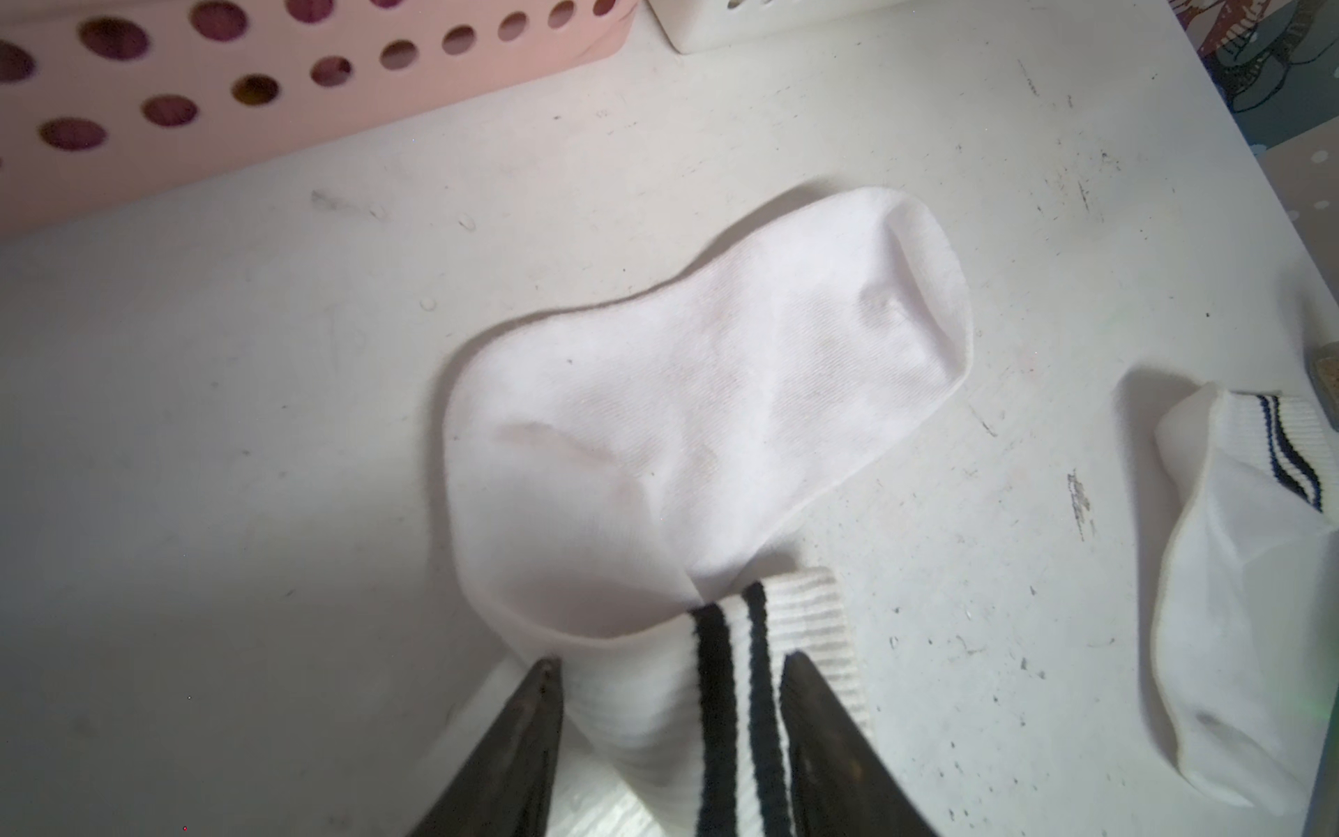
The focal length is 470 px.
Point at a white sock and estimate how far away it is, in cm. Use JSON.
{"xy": [653, 423], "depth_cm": 13.5}
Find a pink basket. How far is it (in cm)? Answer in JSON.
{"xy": [150, 97], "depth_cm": 8.5}
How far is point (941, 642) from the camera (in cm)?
15.8
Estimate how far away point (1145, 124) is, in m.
0.29
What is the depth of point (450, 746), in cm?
10.5
